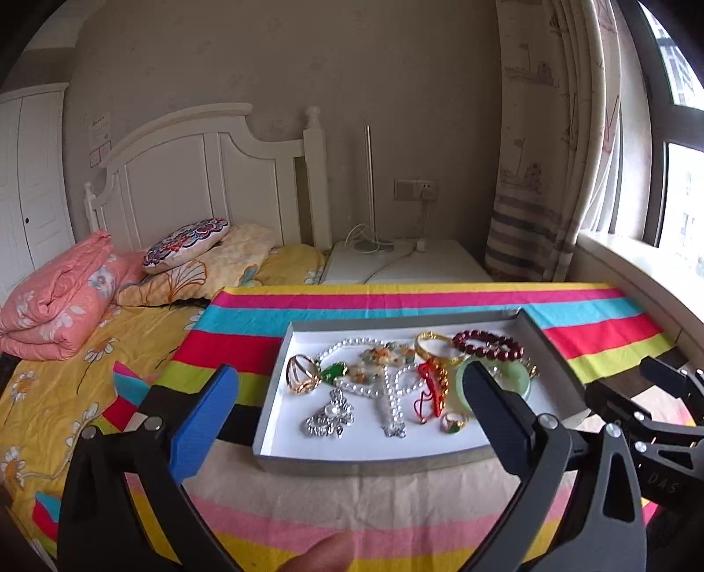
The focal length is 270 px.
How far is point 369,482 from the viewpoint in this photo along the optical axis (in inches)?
6.48

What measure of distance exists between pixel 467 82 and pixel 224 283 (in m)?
1.16

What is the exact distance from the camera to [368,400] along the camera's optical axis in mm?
234

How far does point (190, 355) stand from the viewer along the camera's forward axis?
11.68 inches

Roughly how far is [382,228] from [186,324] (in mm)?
813

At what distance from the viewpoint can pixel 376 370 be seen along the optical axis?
25.5 cm

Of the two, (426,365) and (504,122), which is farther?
(504,122)

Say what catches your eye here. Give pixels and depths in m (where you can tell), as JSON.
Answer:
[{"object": "red cord bracelet", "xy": [434, 387]}, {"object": "silver pearl brooch", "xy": [330, 416], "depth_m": 0.210}, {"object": "green pendant", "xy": [334, 373], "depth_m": 0.261}, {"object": "green stone", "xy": [455, 426], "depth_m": 0.193}, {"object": "mixed-stone bead bracelet", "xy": [378, 360]}]

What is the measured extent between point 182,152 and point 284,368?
3.871 feet

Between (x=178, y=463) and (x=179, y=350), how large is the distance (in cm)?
31.0

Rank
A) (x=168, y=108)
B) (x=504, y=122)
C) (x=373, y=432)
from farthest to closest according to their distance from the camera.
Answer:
(x=168, y=108) → (x=504, y=122) → (x=373, y=432)

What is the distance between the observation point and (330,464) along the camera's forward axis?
0.507 ft

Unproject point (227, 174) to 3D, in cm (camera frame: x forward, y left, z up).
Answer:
(97.9, 51.5, 48.0)

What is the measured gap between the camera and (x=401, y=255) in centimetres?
92.8

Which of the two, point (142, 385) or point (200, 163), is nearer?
point (142, 385)

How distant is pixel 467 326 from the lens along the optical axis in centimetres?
30.6

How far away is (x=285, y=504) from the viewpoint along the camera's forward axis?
14.8 cm

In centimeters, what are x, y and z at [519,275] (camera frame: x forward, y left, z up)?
(75.5, -54.4, 4.5)
